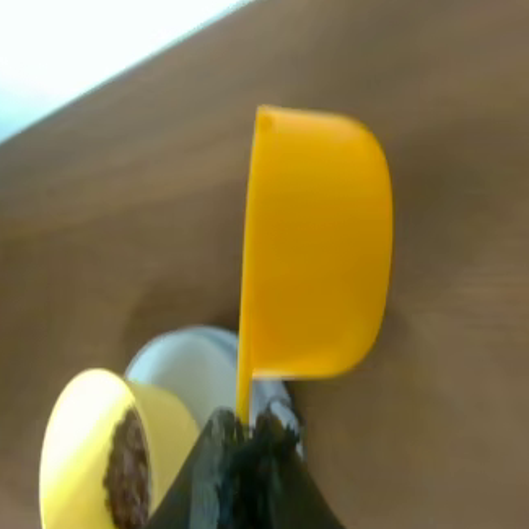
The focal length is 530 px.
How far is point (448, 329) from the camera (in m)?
0.253
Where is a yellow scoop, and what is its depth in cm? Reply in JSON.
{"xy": [318, 212], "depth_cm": 10.2}
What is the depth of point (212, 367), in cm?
30.2
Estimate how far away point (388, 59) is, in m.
0.310
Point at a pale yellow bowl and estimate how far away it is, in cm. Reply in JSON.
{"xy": [98, 397], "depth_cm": 32.5}
